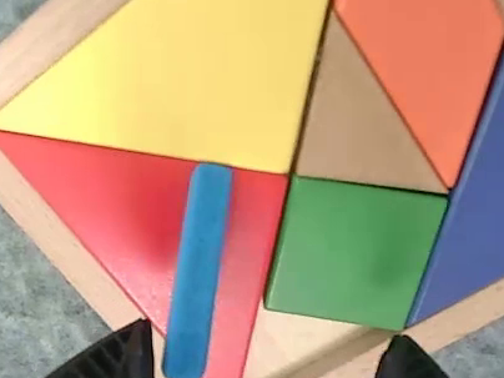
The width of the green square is 3.9 cm.
